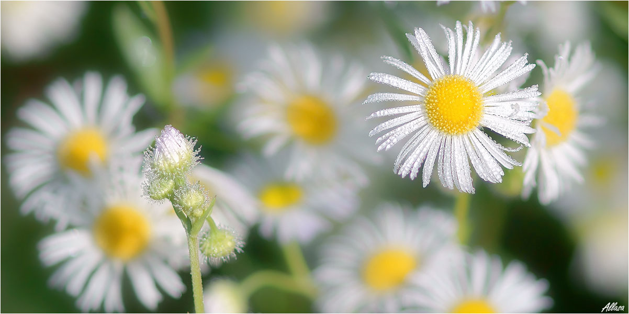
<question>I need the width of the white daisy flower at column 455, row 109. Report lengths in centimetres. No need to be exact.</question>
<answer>2 cm</answer>
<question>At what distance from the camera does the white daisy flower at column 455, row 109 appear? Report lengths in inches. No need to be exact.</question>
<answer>4 in</answer>
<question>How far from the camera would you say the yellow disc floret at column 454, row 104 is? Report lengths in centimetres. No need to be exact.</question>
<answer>10 cm</answer>
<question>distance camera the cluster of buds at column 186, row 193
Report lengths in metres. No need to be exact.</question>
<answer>0.09 m</answer>
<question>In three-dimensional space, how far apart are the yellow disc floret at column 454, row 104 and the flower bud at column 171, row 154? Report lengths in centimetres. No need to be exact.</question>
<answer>3 cm</answer>
